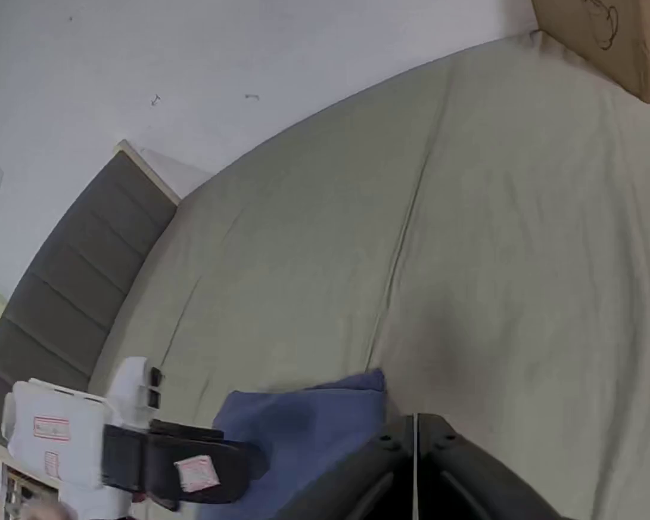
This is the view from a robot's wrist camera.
* **straight-line distance pixel [507, 133] to pixel [528, 58] (inches):** 14
* **pixel [156, 169] / pixel [183, 297] distance (inches):** 35
* **pixel [646, 107] depth (from camera) (inches):** 12
* **which farther pixel [291, 371] or pixel [620, 398]:** pixel [291, 371]
* **pixel [507, 133] depth (from camera) (inches):** 18
